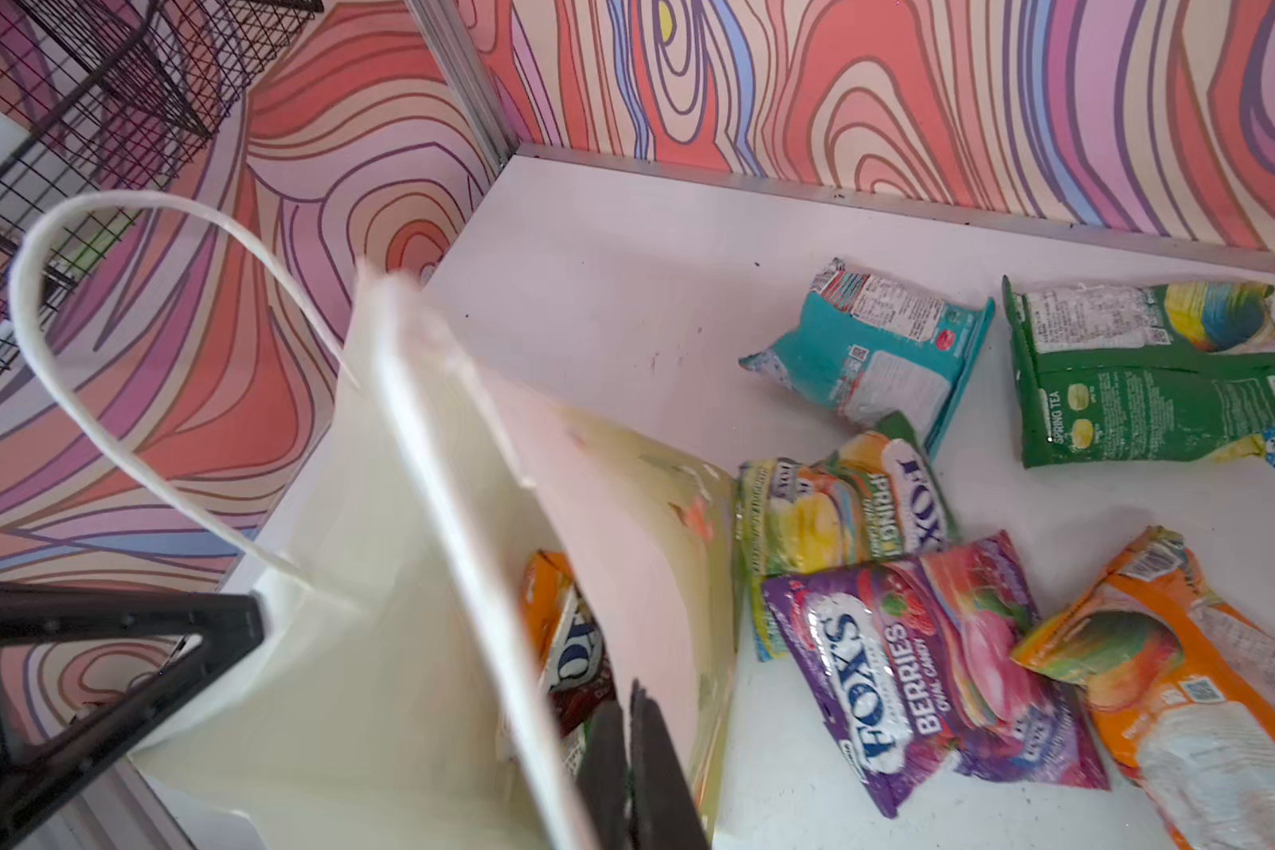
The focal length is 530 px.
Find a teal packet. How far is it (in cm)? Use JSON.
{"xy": [881, 348], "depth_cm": 40.1}
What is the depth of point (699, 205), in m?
0.570
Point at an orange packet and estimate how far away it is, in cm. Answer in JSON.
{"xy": [1194, 703], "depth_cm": 23.7}
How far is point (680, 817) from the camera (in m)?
0.068
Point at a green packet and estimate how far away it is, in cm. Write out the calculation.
Position in the image: (1162, 371)
Endpoints: (1160, 459), (1163, 284)
Size in pixels = √((1163 - 1160)² + (459 - 284)²) = 175 px
Actual size ≈ 12.2 cm
Depth = focal length × actual size / size in pixels = 530 × 12.2 / 175 = 36.9 cm
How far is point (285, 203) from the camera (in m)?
0.536
